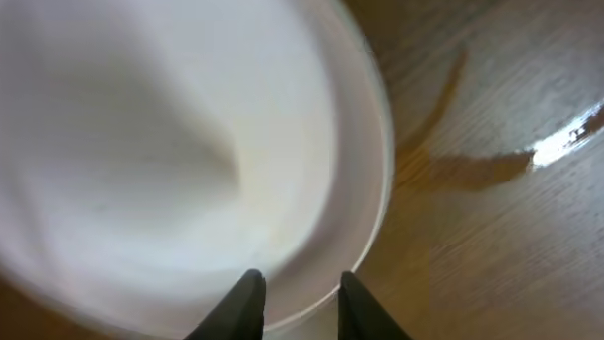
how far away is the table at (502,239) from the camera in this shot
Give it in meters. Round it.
0.17 m.

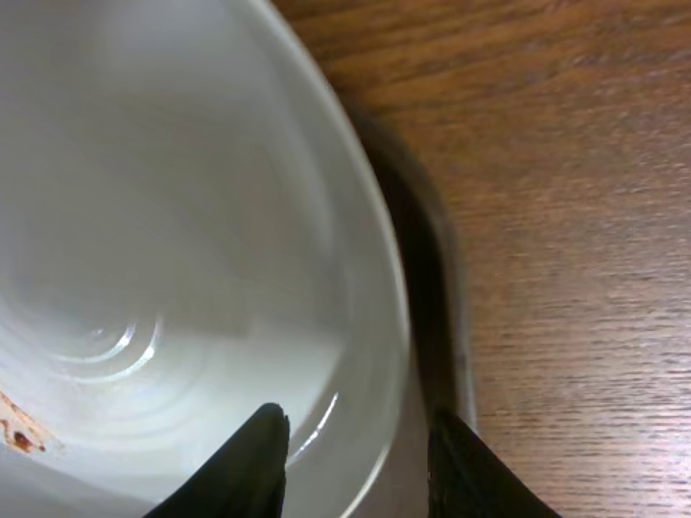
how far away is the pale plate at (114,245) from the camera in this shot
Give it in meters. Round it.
0.13 m.

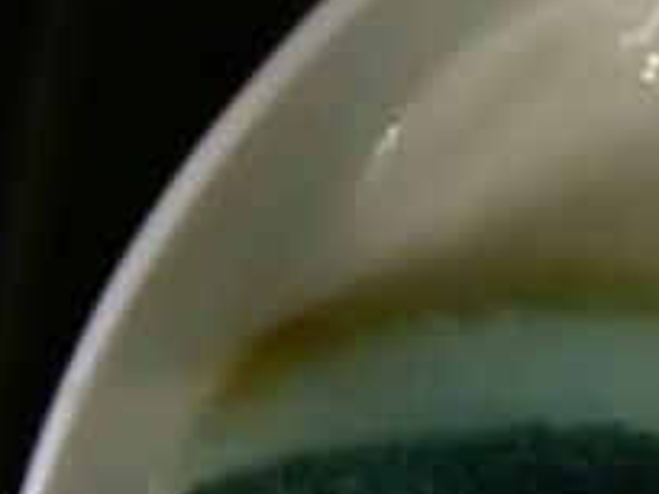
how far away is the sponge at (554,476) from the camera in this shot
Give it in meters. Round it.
0.07 m.

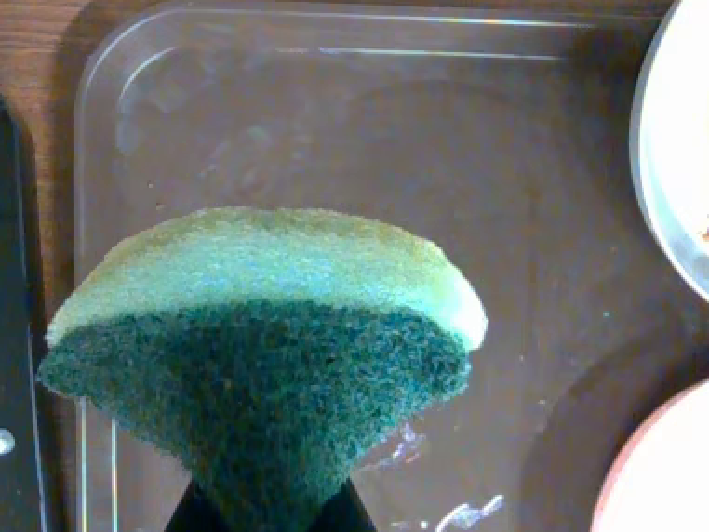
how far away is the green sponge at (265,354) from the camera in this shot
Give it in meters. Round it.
0.07 m.

